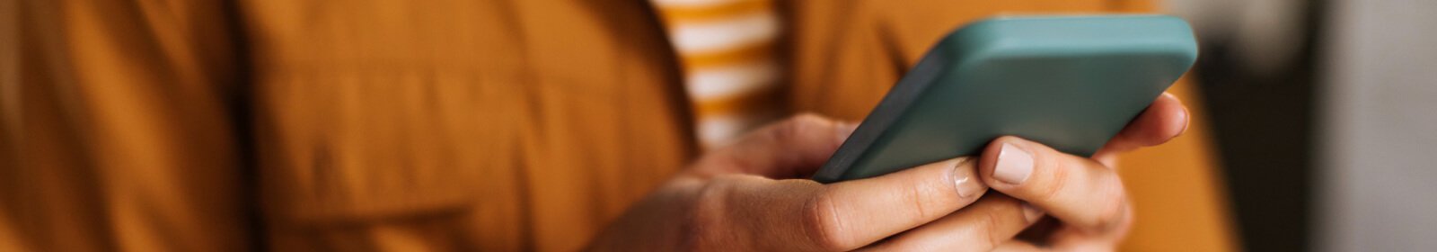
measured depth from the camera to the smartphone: 28.5 cm
